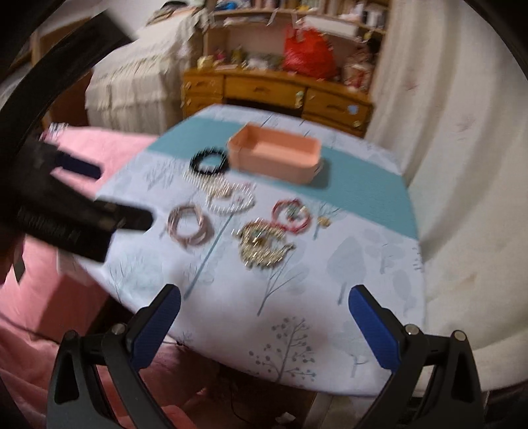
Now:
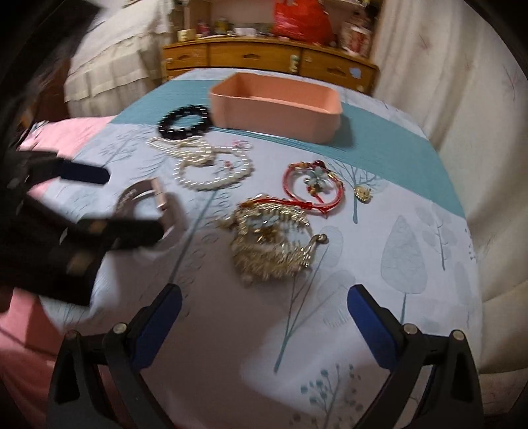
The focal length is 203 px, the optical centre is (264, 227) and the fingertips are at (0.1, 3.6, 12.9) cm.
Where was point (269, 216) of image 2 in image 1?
[262, 232]
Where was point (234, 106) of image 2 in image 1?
[245, 155]
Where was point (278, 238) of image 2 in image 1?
[265, 244]
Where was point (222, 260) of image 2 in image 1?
[233, 254]
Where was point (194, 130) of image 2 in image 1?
[217, 171]
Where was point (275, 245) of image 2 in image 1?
[263, 248]
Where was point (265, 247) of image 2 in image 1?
[257, 248]
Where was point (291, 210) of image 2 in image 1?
[275, 229]
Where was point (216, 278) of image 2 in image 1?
[229, 263]
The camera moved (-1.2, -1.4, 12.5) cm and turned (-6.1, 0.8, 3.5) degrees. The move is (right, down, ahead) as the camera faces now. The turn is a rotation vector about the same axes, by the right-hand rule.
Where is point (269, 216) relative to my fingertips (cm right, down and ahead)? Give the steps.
Match in image 1: (262, 232)
Lens distortion: too large to triangulate
Depth by eye ~ 16.4 cm
Right of the camera = (x - centre x) * depth / focal length = (269 - 264) * 16.4 / 203 = 0.4 cm
Down from the camera = (y - centre y) * depth / focal length = (216 - 227) * 16.4 / 203 = -0.9 cm
From the fingertips = (right, down, depth) - fingertips = (0.4, -0.9, 16.4) - (0.1, 3.6, 12.9) = (0.3, -4.5, 3.5) cm
Would closing now pinch that exact spot? no
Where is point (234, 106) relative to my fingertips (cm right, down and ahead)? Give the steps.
Match in image 1: (245, 155)
Lens distortion: too large to triangulate
Depth by eye ~ 21.6 cm
Right of the camera ~ -3.7 cm
Down from the camera ~ -14.9 cm
From the fingertips = (right, down, depth) - fingertips = (-3.7, -14.9, 21.6) - (0.1, 3.6, 12.9) = (-3.8, -18.5, 8.7) cm
Would closing now pinch that exact spot? no
